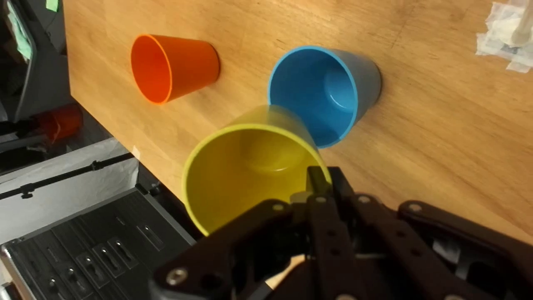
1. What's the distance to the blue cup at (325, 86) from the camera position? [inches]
11.9 inches
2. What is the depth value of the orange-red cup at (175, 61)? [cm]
33.0 centimeters
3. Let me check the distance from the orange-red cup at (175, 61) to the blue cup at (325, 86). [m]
0.162 meters
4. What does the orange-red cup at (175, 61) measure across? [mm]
69 millimeters
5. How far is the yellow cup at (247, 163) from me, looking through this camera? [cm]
23.1 centimeters
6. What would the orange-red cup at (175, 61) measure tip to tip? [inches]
4.0 inches
